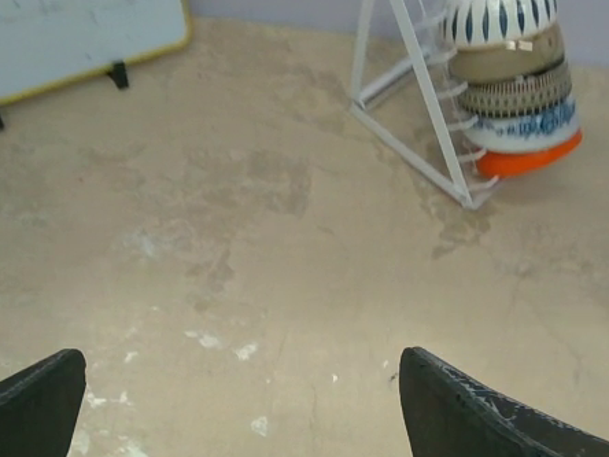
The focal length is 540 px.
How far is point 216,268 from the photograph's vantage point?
0.534 metres

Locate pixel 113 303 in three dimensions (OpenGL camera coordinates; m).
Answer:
(-0.182, -0.072, -0.493)

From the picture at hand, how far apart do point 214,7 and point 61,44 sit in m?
0.218

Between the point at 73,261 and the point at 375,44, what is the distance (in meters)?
0.493

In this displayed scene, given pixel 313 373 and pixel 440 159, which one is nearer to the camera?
pixel 313 373

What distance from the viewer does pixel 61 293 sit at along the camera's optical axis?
487mm

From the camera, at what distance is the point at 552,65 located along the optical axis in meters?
0.545

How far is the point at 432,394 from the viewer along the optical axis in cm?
11.7

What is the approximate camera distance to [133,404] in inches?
17.75

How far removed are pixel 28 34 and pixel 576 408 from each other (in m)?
0.679

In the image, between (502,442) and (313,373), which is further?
(313,373)

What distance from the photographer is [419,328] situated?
0.547 m

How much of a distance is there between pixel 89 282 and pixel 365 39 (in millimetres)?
391

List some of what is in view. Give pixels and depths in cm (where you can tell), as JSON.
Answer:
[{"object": "orange bowl", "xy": [531, 159], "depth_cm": 57.9}, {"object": "rack", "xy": [408, 61]}]

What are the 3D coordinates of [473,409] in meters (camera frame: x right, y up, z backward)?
(0.031, -0.033, -0.096)

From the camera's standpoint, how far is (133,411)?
1.468ft

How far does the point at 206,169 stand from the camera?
59.2 centimetres

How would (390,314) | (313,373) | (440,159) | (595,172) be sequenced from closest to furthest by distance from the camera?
(313,373)
(390,314)
(440,159)
(595,172)
